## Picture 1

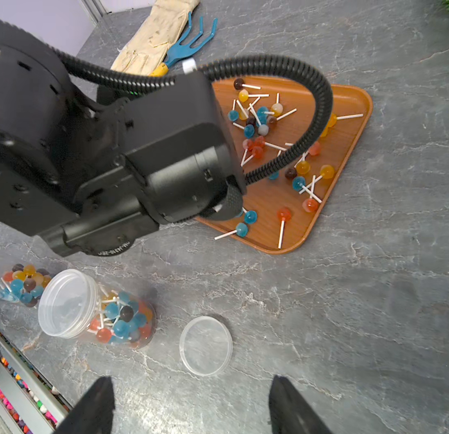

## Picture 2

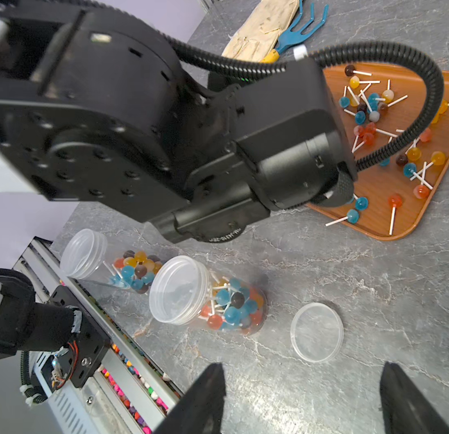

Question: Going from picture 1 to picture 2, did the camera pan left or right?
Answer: left

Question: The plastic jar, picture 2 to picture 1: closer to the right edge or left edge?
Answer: left edge

